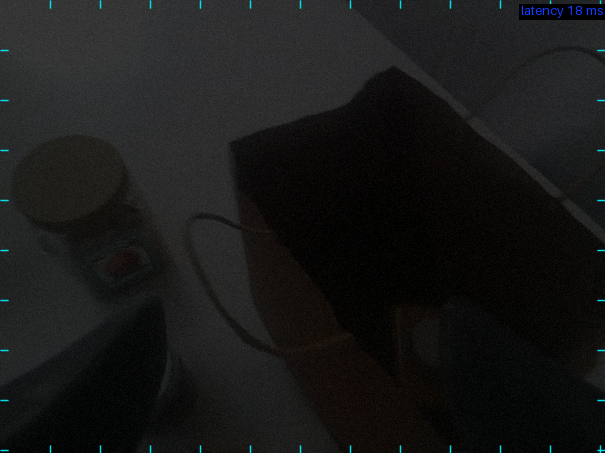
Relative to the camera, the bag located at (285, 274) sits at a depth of 0.278 metres.
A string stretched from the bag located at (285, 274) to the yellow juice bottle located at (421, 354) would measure 0.143 metres.
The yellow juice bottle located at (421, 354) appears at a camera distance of 0.352 metres.
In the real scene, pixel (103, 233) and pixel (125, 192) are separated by 0.041 metres, point to point.
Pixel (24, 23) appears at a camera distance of 0.757 metres.
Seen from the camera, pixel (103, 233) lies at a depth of 0.414 metres.
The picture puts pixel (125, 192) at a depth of 0.414 metres.
